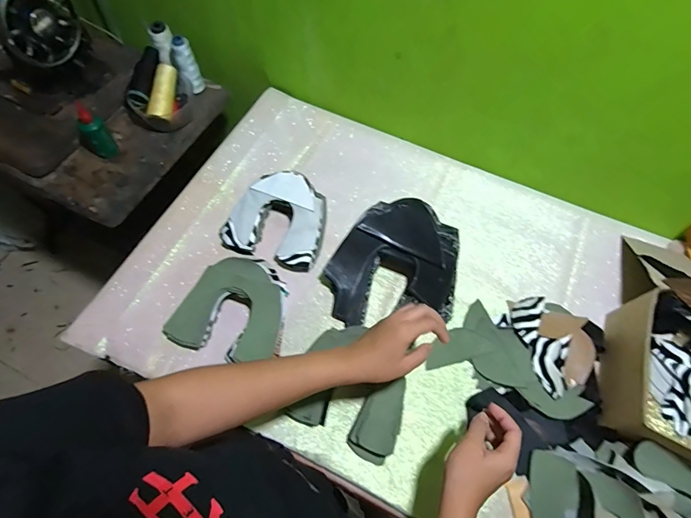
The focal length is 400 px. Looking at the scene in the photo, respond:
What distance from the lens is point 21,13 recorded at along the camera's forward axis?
0.62 metres

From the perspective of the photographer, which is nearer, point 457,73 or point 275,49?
point 457,73

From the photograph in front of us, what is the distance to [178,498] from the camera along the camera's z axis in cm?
20.3

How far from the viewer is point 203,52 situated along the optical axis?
2.934 feet

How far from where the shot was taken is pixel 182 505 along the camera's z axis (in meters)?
0.20

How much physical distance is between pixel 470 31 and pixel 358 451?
2.063ft

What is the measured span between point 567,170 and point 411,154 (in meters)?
0.28

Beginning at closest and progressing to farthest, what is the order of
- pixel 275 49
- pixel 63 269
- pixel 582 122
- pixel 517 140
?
pixel 582 122 → pixel 517 140 → pixel 275 49 → pixel 63 269

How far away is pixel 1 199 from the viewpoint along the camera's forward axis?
4.631 feet

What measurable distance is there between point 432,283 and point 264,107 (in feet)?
1.65

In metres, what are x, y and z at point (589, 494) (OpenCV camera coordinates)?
(0.301, 0.292, 0.497)

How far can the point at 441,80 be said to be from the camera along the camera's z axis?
2.279 ft

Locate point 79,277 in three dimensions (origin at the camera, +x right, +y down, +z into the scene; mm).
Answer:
(-917, 65, 1361)

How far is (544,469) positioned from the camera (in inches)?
20.94

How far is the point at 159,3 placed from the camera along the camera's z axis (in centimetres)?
85.1

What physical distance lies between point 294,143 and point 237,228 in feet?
0.77

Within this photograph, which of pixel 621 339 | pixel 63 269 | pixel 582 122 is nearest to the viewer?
pixel 621 339

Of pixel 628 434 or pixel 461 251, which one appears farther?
pixel 461 251

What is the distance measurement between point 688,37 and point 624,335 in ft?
1.30

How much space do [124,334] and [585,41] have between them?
2.612 ft

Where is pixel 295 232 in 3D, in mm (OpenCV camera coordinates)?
(-82, -44, 653)

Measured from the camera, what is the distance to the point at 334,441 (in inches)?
22.00

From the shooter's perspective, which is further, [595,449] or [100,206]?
[100,206]
